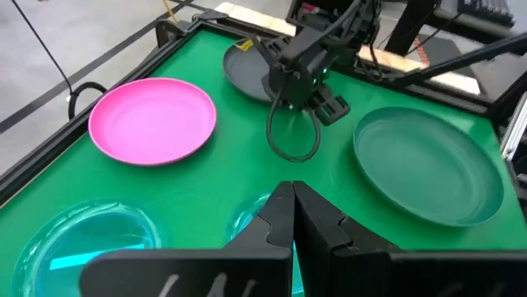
sideways alignment to the opaque pink plate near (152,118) - Left 20.8 centimetres.
the opaque pink plate offset from the gripper tips along pointing direction - 35.6 centimetres.
